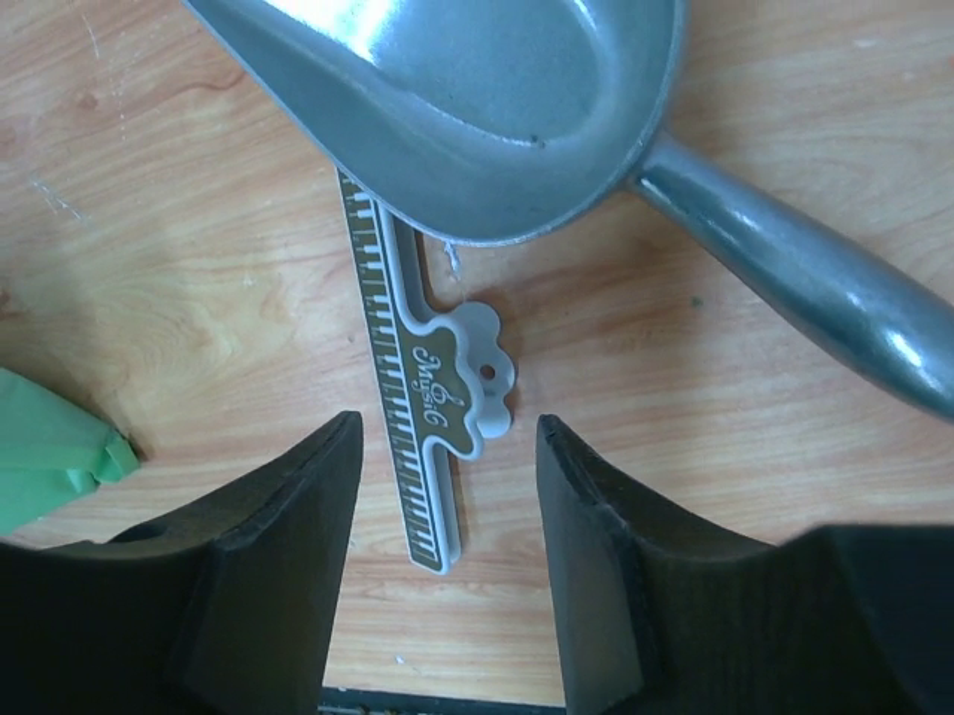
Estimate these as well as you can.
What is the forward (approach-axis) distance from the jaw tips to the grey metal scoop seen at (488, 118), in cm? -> 7.0
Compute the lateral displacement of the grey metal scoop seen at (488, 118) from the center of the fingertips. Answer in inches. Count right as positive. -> 0.4
